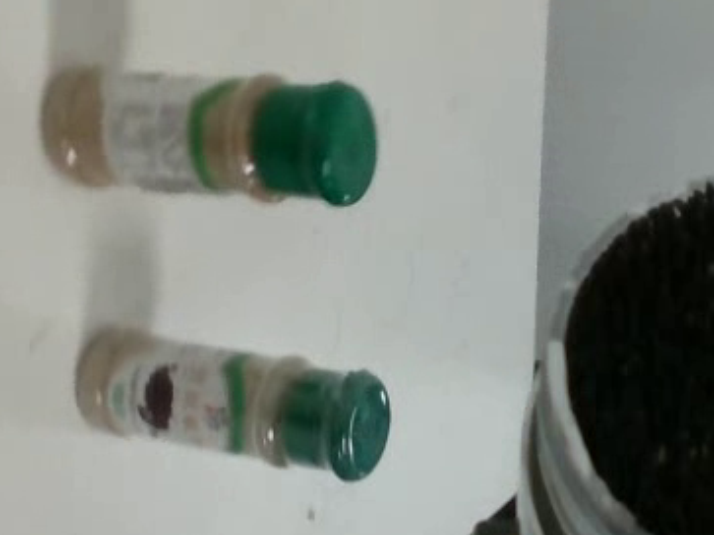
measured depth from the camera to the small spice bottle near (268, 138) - 35.1cm
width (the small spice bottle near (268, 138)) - 3.3cm
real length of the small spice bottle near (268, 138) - 10.6cm
